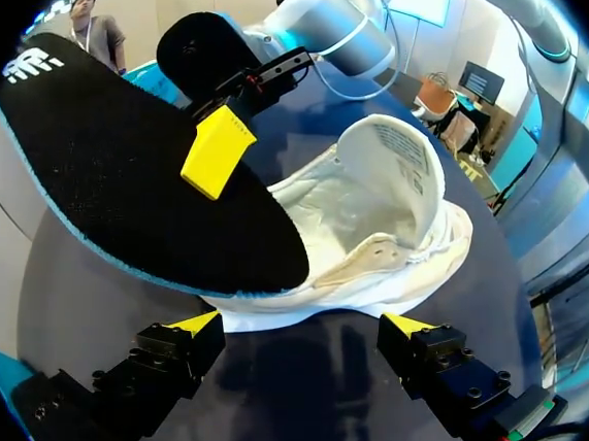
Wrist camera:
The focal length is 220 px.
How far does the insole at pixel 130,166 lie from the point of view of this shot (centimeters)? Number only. 5.7
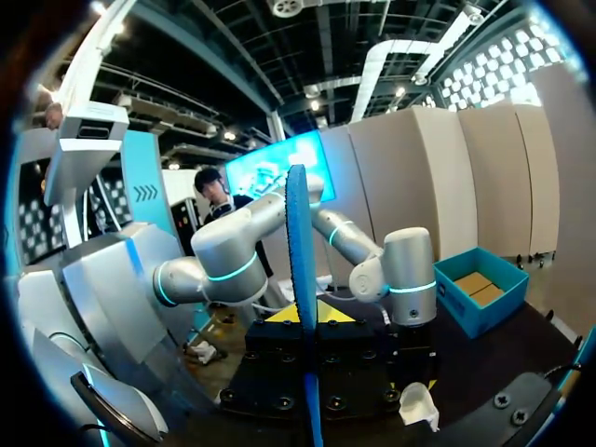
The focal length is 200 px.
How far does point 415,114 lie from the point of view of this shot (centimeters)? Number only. 134.6
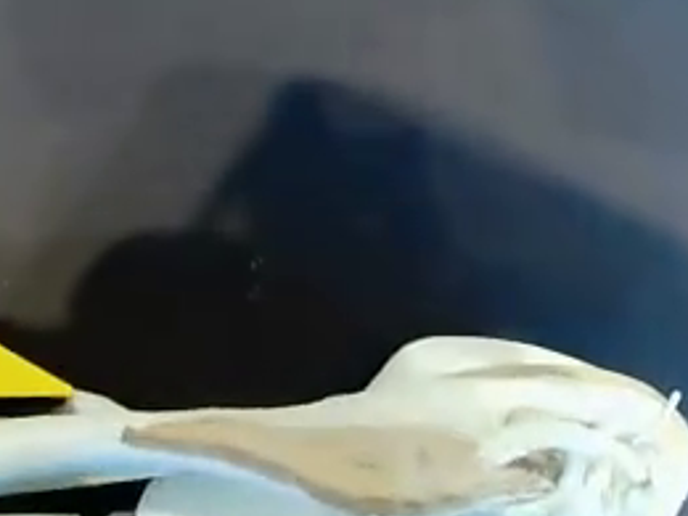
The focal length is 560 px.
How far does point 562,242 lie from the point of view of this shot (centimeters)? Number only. 23.0
